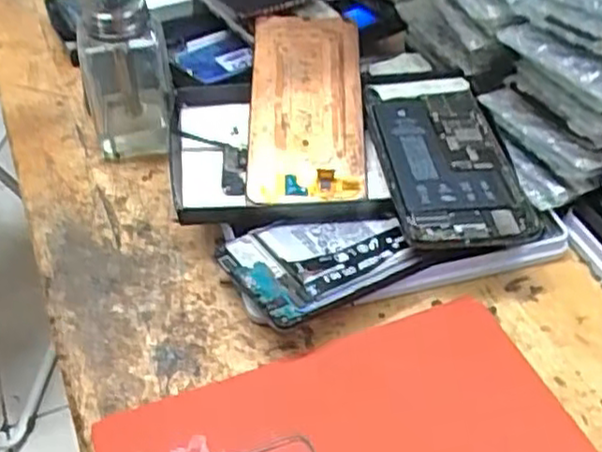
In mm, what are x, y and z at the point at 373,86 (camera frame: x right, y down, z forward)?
(45, -86, 443)

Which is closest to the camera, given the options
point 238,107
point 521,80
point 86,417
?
point 86,417

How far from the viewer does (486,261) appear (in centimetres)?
38.8

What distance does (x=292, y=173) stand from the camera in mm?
415

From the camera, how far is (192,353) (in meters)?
0.36

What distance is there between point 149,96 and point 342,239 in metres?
0.18

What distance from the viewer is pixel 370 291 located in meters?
0.36

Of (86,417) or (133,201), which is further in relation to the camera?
(133,201)

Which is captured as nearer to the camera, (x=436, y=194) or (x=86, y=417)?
(x=86, y=417)

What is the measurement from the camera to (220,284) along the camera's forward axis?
394mm

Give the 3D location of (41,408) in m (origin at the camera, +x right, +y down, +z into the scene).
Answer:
(-0.415, 0.292, 1.122)

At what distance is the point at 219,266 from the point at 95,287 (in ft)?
0.23

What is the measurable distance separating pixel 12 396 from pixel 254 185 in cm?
91.8

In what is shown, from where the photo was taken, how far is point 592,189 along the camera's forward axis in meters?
0.38

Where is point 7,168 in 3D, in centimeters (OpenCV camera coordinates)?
(-49.4, -9.7, 117.8)

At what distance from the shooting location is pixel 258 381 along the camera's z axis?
1.127ft

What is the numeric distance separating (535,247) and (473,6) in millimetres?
134

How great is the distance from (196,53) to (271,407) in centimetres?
26.8

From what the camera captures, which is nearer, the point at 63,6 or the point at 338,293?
the point at 338,293

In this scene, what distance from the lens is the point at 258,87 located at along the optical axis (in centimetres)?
44.4

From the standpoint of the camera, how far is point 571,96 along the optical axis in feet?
1.25

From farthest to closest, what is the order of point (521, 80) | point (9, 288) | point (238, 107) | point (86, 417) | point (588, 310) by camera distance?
1. point (9, 288)
2. point (238, 107)
3. point (521, 80)
4. point (588, 310)
5. point (86, 417)

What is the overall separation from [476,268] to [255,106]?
16.6 centimetres
